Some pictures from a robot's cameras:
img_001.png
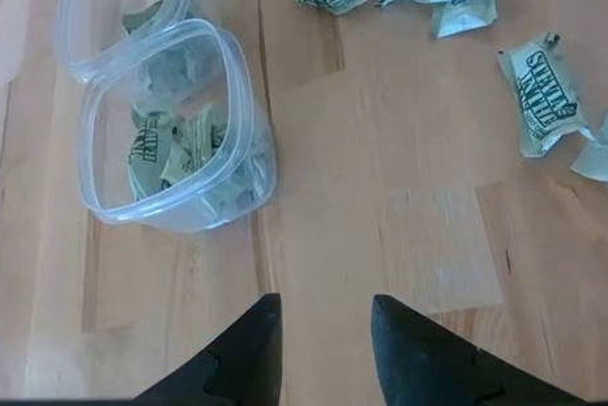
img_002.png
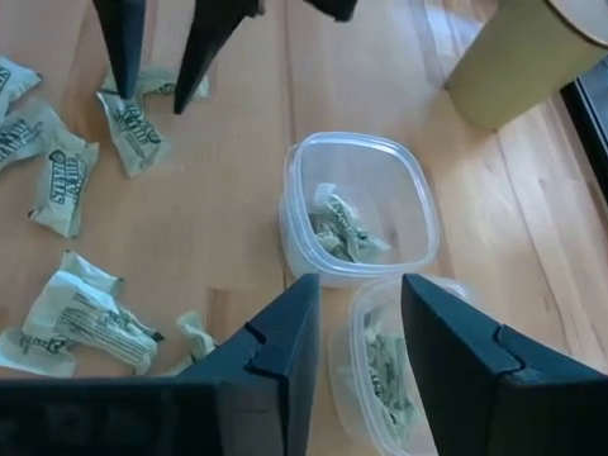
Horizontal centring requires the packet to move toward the right.
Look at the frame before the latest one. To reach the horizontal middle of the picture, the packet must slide left.
